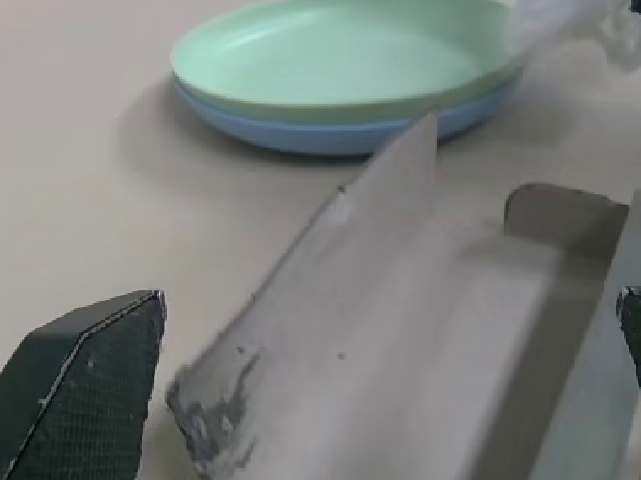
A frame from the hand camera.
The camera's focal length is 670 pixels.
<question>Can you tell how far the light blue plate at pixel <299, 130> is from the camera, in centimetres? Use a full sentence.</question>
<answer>The light blue plate at pixel <299, 130> lies at roughly 27.4 cm from the camera.</answer>
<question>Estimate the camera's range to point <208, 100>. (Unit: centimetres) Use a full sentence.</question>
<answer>In this image, the depth of point <208, 100> is roughly 29.3 cm.</answer>
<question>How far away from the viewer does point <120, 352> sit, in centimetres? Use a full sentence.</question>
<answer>The camera depth at point <120, 352> is 8.4 cm.</answer>
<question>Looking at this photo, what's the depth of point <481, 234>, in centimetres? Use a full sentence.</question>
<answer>Point <481, 234> has a depth from the camera of 23.8 cm.</answer>
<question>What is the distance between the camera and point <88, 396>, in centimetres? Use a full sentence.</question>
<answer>Looking through the camera, point <88, 396> is about 7.4 cm away.</answer>
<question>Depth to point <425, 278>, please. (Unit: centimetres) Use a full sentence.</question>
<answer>The estimated depth of point <425, 278> from the camera is 22.1 cm.</answer>
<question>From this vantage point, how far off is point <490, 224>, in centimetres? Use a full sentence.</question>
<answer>Looking through the camera, point <490, 224> is about 24.2 cm away.</answer>
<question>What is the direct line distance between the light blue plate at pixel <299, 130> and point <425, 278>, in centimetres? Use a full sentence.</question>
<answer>In the real scene, the light blue plate at pixel <299, 130> and point <425, 278> are separated by 8.9 cm, point to point.</answer>
